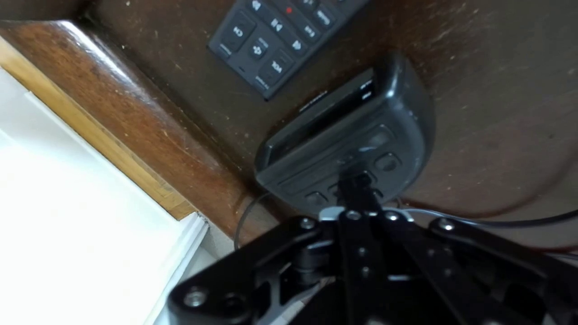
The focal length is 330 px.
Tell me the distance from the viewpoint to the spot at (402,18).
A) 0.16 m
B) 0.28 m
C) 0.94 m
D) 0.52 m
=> A
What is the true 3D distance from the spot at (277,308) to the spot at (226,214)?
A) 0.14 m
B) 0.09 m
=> A
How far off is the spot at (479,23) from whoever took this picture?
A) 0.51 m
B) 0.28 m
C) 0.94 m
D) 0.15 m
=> D
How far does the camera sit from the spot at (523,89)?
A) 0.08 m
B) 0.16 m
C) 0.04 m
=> B
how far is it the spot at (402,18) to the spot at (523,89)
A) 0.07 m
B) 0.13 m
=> A
